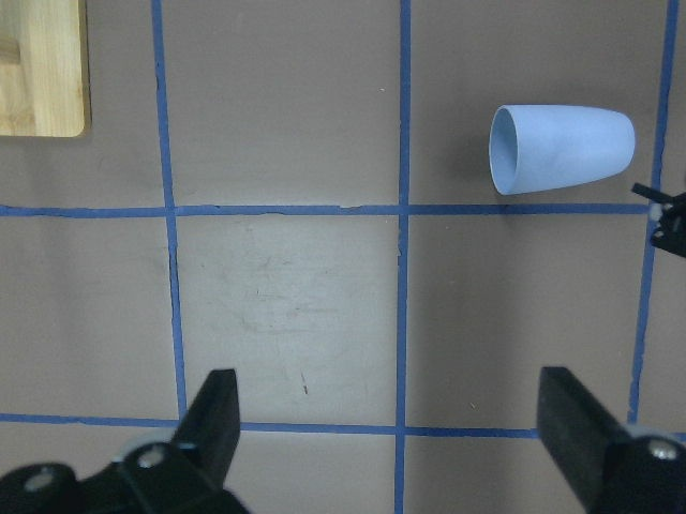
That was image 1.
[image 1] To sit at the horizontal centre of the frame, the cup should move left.
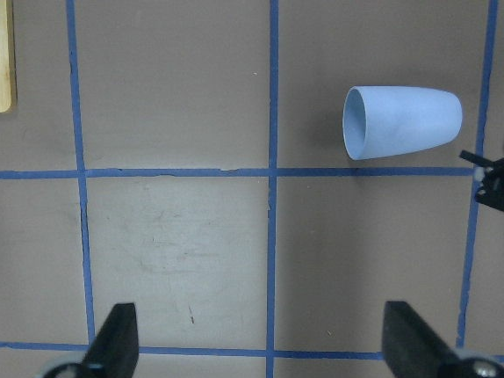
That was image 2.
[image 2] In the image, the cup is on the right.
